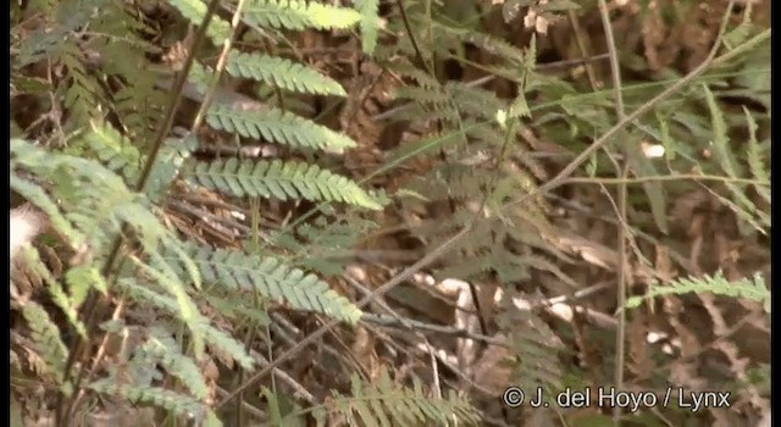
Does the green fern frond near [280, 182] have a width larger than 0.01 m?
=> Yes
Along whichever side is longest, how long is the green fern frond near [280, 182]? Report lengths in meters. Round it.
=> 0.11 m
What depth would a depth sensor at the camera report for the green fern frond near [280, 182]? Report lengths in meters. Round it.
=> 0.79 m
The dry stick near [525, 198] is how far from the camera? Report lengths in meters. Round it.
=> 0.89 m
